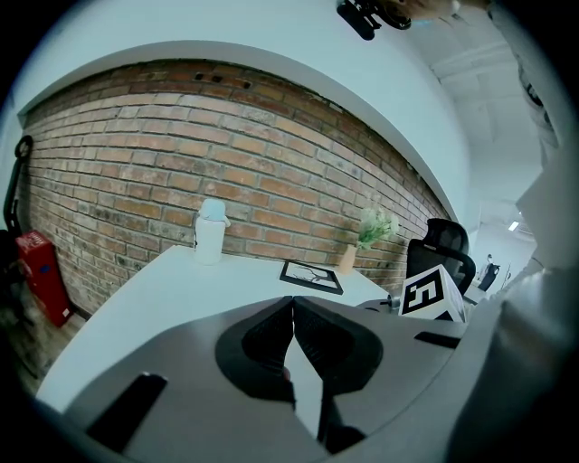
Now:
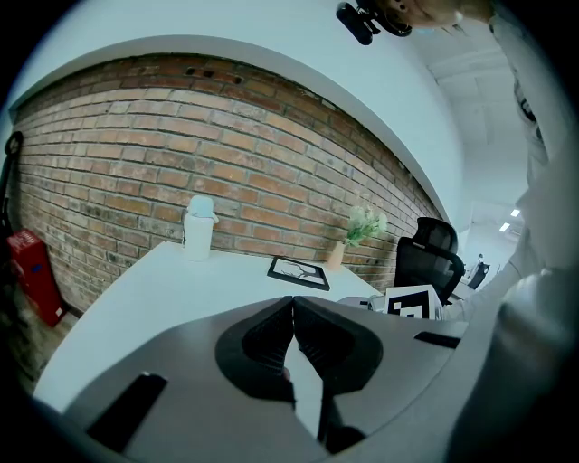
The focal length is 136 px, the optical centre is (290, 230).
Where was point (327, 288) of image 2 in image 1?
[340, 291]
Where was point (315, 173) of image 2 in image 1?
[325, 176]
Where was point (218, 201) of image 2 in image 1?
[230, 204]
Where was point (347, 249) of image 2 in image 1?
[358, 252]
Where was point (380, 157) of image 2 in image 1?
[388, 159]
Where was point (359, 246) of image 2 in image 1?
[370, 249]
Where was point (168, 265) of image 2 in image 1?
[179, 268]
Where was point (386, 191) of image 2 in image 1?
[395, 192]
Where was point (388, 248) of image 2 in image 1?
[398, 250]
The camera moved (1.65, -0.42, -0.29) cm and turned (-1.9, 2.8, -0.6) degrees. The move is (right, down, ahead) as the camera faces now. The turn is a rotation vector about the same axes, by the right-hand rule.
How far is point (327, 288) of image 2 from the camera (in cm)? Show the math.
Same point in image 1: (340, 291)
Lens distortion: small
Corrected for the turn = (340, 291) rotated by (1.9, -2.8, 0.6) degrees = (331, 285)
Disparity in x = 331 - 327 = 4 px, too small to triangulate
Estimated depth ≈ 40.1 cm
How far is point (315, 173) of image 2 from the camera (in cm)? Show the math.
Same point in image 1: (325, 176)
Lens distortion: small
Corrected for the turn = (325, 176) rotated by (1.9, -2.8, 0.6) degrees = (319, 172)
Disparity in x = 319 - 315 = 4 px, too small to triangulate
Estimated depth ≈ 51.3 cm
